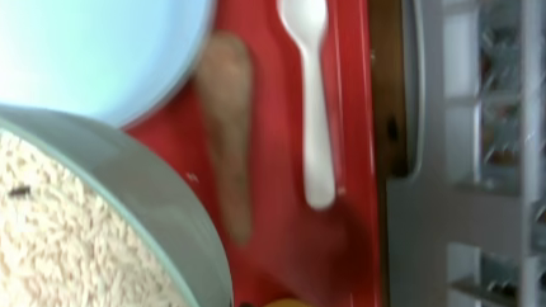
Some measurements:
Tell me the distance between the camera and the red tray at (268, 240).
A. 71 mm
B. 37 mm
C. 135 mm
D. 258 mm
D. 258 mm

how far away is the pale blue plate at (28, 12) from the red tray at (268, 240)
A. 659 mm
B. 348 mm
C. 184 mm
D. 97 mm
C. 184 mm

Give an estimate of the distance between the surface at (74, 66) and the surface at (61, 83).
11 mm.

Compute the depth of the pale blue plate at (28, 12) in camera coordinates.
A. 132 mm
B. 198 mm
B. 198 mm

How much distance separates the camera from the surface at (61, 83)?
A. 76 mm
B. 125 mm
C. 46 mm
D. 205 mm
D. 205 mm

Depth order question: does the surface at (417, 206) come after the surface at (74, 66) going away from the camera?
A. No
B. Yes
B. Yes

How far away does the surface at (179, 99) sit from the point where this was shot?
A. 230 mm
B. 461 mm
A. 230 mm

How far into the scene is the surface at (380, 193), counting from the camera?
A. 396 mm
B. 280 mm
B. 280 mm

